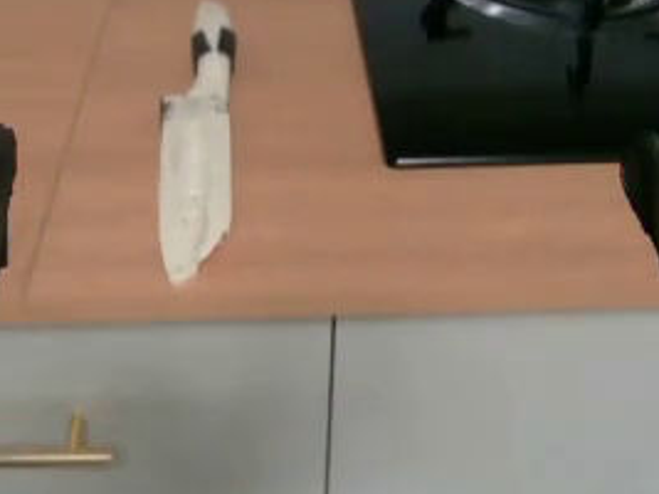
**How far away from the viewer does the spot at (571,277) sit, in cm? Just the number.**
41.9

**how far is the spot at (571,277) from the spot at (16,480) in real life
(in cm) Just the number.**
37.6

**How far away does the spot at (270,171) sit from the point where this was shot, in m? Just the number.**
0.463

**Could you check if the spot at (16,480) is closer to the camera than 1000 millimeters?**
yes

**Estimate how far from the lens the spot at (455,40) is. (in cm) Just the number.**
56.9

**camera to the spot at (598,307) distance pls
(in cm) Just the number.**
42.9

